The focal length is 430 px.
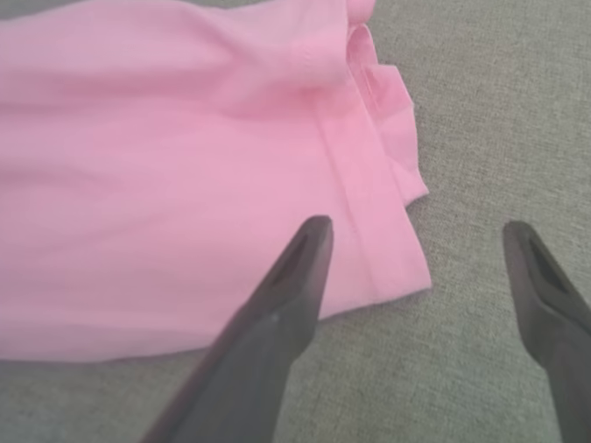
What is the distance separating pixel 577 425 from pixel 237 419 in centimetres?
5.2

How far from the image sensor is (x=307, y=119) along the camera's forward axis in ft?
0.513

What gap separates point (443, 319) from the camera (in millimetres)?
142

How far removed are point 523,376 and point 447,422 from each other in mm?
28

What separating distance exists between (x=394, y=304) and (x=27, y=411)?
125 mm

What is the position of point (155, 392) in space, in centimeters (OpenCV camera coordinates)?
(-4.3, 5.5, 15.6)

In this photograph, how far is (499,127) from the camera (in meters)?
0.171

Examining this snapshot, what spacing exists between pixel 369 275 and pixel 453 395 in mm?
46

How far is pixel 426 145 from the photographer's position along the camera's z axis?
0.569ft

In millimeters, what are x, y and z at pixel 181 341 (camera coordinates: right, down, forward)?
(-35, 38, 154)

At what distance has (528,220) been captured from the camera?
150 millimetres

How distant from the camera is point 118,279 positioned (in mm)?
154

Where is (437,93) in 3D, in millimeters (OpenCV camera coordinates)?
(64, -58, 185)

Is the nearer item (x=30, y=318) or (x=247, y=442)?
(x=247, y=442)

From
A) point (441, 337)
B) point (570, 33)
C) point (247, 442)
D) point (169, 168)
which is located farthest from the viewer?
point (570, 33)

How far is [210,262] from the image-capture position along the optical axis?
152 millimetres

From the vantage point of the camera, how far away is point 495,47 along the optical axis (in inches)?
7.62

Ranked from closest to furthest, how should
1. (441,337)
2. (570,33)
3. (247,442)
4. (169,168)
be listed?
1. (247,442)
2. (441,337)
3. (169,168)
4. (570,33)

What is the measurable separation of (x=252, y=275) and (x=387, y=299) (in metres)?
0.045

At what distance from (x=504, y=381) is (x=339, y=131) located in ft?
0.327

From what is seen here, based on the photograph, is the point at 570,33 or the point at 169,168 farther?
the point at 570,33

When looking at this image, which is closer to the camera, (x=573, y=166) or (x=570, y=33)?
(x=573, y=166)

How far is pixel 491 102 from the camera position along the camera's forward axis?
17.7 centimetres
